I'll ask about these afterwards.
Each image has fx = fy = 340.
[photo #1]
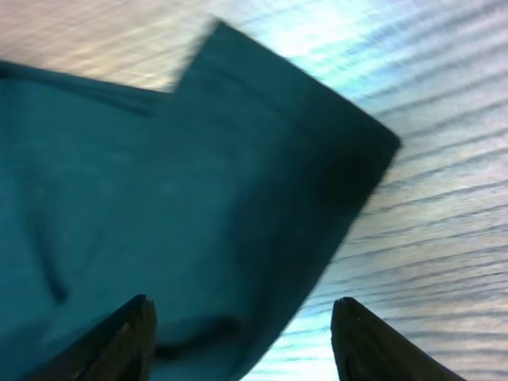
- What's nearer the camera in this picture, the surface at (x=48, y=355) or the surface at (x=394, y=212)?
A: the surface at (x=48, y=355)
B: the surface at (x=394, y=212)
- B
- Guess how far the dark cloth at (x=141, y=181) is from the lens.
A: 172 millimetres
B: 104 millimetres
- A
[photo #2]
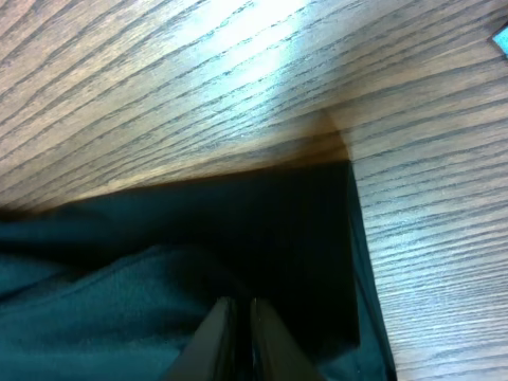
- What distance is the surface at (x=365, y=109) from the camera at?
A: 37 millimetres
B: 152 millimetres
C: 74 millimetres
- B
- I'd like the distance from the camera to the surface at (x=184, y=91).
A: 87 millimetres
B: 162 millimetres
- B
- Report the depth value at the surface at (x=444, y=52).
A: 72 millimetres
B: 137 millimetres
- B
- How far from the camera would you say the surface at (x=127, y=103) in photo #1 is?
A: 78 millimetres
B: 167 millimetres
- B
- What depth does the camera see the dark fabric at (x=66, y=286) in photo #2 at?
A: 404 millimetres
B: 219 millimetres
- B
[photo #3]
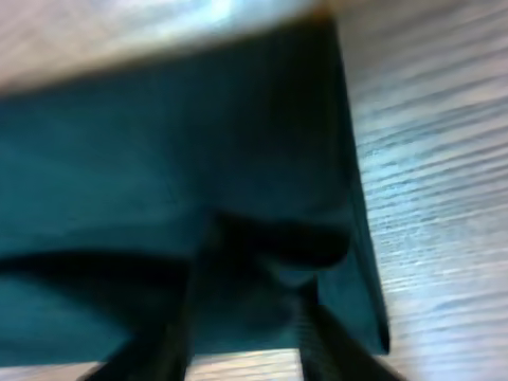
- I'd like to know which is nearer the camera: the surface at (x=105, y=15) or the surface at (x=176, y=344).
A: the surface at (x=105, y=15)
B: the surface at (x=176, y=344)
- B
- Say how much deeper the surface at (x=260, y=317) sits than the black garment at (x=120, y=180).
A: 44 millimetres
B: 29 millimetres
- A
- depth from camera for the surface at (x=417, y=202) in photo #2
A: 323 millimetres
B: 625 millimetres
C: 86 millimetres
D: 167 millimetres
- D
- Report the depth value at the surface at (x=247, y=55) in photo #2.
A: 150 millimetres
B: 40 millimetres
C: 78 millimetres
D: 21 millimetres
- A
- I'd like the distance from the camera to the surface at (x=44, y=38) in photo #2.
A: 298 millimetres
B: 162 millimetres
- B
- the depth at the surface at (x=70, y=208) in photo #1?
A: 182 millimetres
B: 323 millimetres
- A
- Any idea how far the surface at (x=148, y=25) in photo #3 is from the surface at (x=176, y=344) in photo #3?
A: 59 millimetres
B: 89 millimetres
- B
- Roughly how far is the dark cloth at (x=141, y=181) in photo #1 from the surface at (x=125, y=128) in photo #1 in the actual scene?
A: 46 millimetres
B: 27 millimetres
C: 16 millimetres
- B
